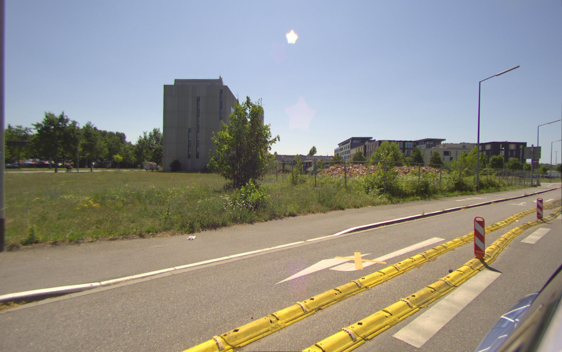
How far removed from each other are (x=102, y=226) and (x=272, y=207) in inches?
178

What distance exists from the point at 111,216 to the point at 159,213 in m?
1.28

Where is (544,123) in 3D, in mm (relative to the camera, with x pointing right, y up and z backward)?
(37489, 6597, -40706)

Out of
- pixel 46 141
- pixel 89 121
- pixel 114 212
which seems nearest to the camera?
pixel 114 212

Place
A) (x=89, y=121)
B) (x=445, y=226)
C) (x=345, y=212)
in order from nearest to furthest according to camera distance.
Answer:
(x=445, y=226) → (x=345, y=212) → (x=89, y=121)

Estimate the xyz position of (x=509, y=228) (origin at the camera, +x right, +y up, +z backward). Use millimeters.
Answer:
(6586, -1510, -8243)

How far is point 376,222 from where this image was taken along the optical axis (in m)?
8.34

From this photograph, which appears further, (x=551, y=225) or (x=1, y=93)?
(x=551, y=225)

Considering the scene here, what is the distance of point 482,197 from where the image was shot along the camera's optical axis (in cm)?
1800

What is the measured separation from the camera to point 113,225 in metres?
6.31

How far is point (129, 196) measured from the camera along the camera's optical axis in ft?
33.8

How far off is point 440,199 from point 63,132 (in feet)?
191

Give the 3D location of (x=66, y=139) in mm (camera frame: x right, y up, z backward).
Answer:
(-37209, 5627, -51222)

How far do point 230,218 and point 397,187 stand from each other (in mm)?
10574

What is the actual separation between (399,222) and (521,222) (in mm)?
4021

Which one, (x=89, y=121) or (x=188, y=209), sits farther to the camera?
(x=89, y=121)

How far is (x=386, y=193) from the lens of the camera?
13.9 metres

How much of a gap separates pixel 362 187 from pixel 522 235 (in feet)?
28.1

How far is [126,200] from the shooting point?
9.97 metres

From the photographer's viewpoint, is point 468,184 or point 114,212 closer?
point 114,212

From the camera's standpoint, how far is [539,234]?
7272 mm

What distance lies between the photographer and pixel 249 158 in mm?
16037

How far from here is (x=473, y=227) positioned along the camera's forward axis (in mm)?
8240
